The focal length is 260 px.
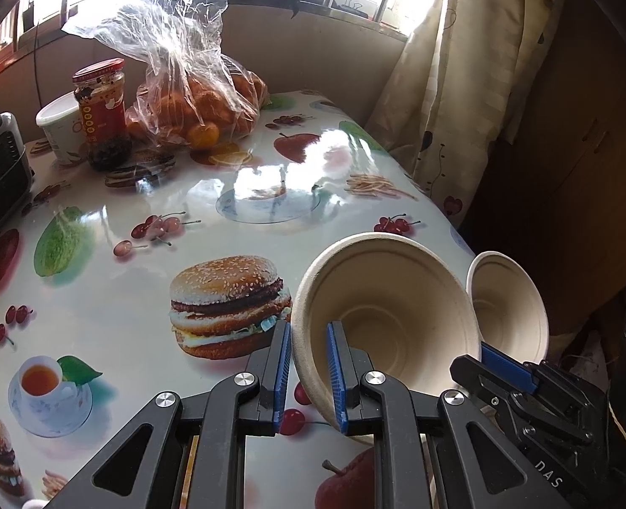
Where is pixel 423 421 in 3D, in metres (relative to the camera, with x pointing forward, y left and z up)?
(0.064, -0.035, -0.052)

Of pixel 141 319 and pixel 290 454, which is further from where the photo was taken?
pixel 141 319

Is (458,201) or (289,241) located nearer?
(289,241)

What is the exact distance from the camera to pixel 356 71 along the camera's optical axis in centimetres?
51.7

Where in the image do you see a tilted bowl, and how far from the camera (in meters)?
[386, 313], 0.185 meters

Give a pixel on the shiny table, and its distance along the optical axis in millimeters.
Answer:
(139,249), 190 millimeters

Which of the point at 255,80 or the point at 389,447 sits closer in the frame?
the point at 389,447

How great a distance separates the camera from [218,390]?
71mm

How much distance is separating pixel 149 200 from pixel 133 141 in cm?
12.4

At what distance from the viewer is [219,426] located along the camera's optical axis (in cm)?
5.6

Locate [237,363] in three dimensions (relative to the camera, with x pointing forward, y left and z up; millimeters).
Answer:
(162, 52, -75)

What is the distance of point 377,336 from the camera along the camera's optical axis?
7.05 inches

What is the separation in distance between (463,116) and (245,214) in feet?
1.42

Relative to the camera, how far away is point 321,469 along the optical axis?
0.13 metres

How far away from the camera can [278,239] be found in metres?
0.23

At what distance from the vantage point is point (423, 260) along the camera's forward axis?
17.1cm

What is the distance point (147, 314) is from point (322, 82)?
58.9 centimetres

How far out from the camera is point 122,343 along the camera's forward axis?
142mm

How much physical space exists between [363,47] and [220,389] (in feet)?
2.25
